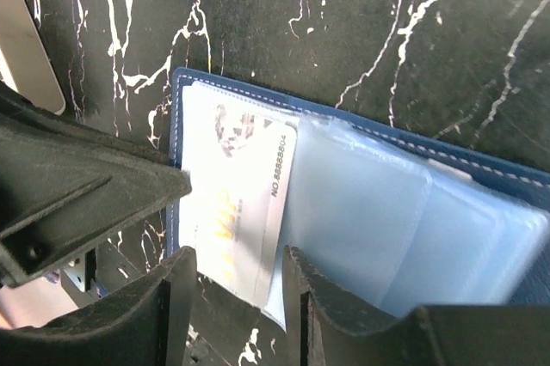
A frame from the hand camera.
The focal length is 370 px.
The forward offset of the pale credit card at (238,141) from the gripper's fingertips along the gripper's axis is 36 millimetres.
